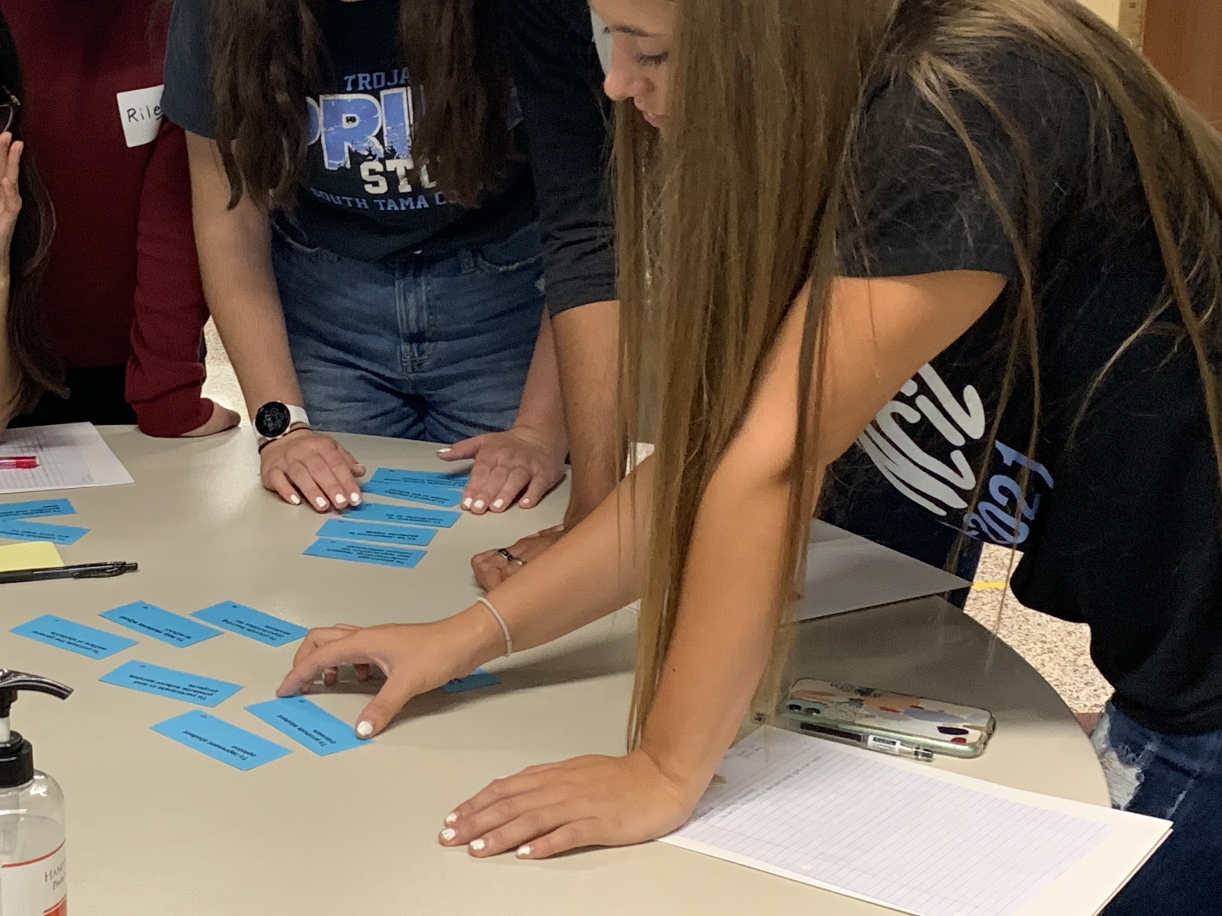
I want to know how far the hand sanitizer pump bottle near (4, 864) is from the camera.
Approximately 5.2 feet.
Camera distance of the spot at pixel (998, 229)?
About 5.6 feet from the camera.
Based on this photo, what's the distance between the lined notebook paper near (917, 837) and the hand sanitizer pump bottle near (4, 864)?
Approximately 1.9 feet.
